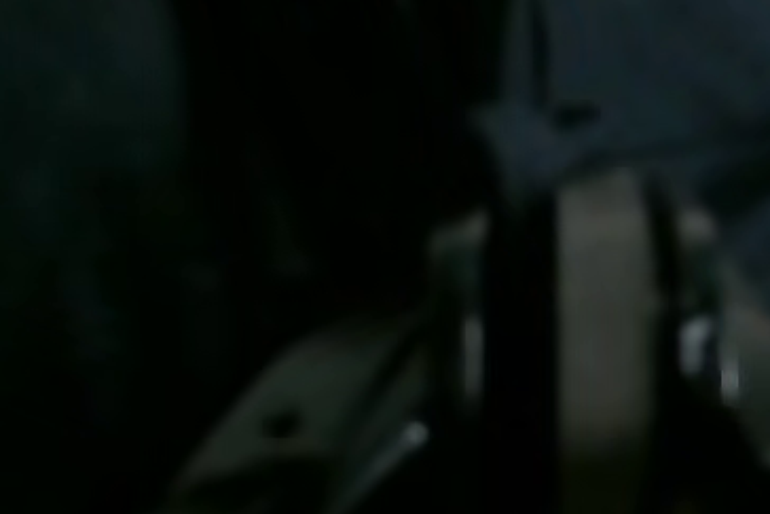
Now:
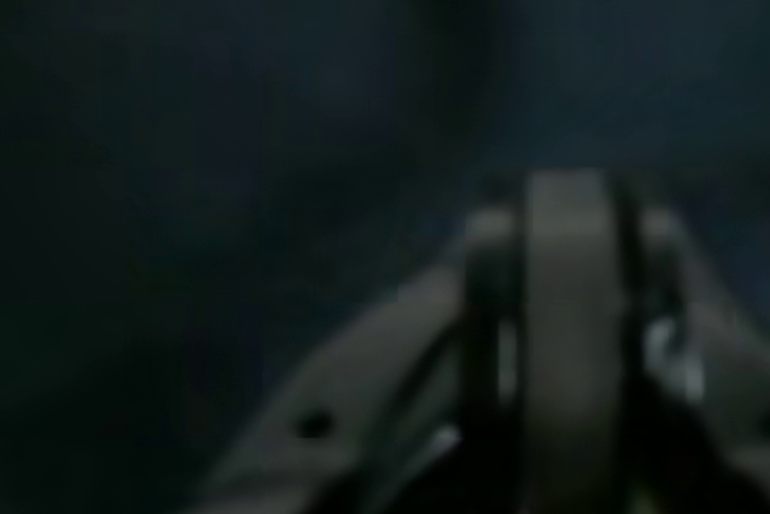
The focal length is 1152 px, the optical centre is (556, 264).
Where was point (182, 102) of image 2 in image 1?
[636, 52]
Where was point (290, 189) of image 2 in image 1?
[731, 140]
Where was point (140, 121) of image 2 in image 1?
[600, 68]
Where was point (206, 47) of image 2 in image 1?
[656, 1]
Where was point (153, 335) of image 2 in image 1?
hidden
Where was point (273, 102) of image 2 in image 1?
[715, 55]
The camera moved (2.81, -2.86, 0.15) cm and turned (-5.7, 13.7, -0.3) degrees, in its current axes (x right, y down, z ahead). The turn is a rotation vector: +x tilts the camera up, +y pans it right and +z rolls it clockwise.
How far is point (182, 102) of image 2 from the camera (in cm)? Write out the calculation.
Match in image 1: (636, 52)
Lens distortion: small
Corrected for the turn = (636, 52) rotated by (5.7, -13.7, 0.3) degrees = (358, -73)
Disparity in x = 358 - 182 = 176 px
Pixels from centre = 358 - 556 = -198 px
Depth = (focal length * move right - pixels from centre * move ahead) / disparity = (1152 * 2.81 - (-198) * 0.15) / 176 = (3237.12 - (-29.7)) / 176 = 3266.82 / 176 = 18.6 cm
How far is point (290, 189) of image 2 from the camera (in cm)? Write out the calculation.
Match in image 1: (731, 140)
Lens distortion: small
Corrected for the turn = (731, 140) rotated by (5.7, -13.7, 0.3) degrees = (455, 24)
Disparity in x = 455 - 290 = 165 px
Pixels from centre = 455 - 556 = -101 px
Depth = (focal length * move right - pixels from centre * move ahead) / disparity = (1152 * 2.81 - (-101) * 0.15) / 165 = (3237.12 - (-15.15)) / 165 = 3252.27 / 165 = 19.7 cm
